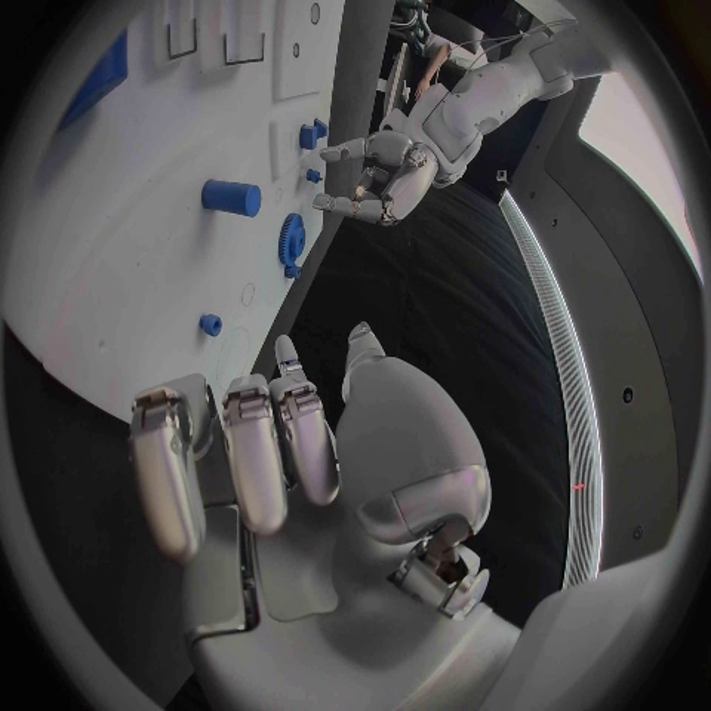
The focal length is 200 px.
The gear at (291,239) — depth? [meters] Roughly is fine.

Approximately 0.24m.

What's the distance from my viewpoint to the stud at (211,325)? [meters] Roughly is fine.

Approximately 0.12m.

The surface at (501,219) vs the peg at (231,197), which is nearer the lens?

The peg at (231,197).

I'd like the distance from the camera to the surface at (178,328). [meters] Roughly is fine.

Approximately 0.10m.

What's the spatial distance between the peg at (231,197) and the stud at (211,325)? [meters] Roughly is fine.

Approximately 0.07m.

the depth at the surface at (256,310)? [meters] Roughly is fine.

Approximately 0.23m.

